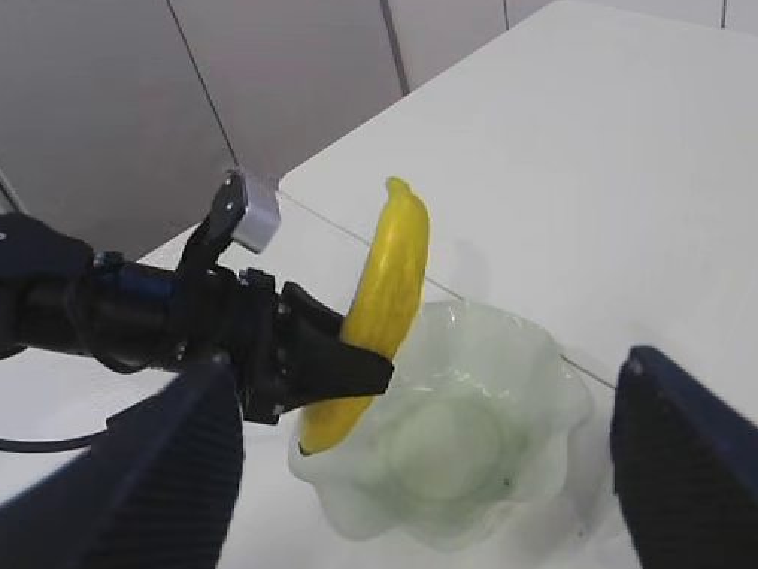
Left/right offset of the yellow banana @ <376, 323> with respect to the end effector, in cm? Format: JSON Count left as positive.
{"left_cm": 2.3}
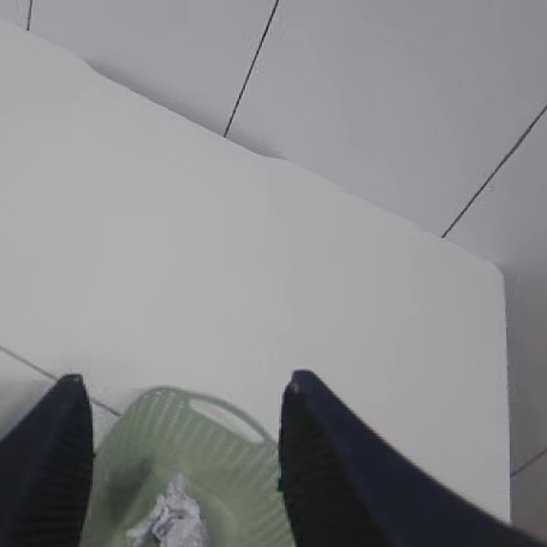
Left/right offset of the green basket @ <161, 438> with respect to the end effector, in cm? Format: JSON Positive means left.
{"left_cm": 1.5}
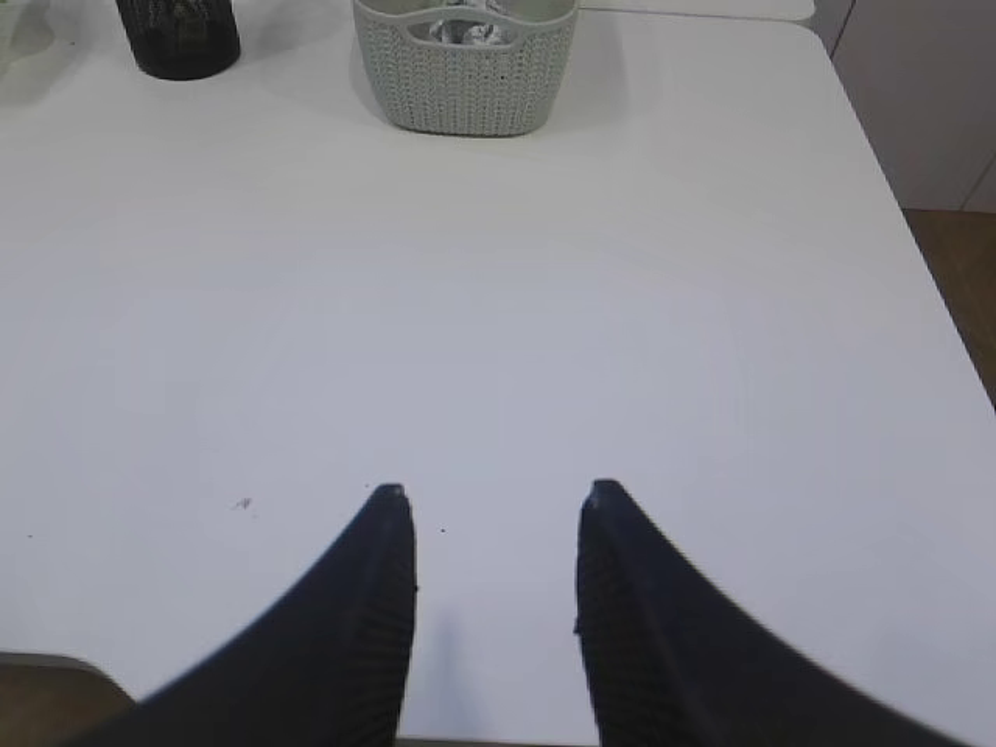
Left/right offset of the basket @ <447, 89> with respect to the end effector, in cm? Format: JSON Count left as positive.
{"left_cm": 2.3}
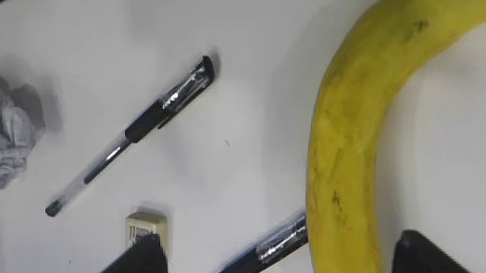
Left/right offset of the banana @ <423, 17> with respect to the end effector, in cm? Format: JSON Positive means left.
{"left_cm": -6.1}
